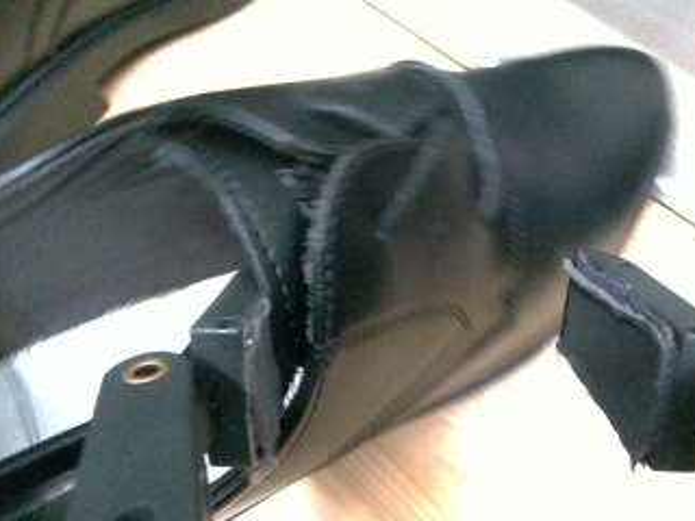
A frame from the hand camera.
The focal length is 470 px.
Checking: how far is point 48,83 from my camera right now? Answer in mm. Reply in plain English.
The distance between the lens and point 48,83 is 219 millimeters.
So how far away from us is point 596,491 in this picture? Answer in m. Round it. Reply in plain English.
From the lens, point 596,491 is about 0.15 meters away.
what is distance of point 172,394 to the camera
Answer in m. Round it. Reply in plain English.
The range from the camera to point 172,394 is 0.06 meters.
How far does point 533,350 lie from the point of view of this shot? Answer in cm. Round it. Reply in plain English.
The depth of point 533,350 is 17 centimeters.
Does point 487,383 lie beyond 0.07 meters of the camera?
Yes.
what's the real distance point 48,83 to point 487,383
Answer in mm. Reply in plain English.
The estimated distance from point 487,383 to point 48,83 is 225 millimeters.
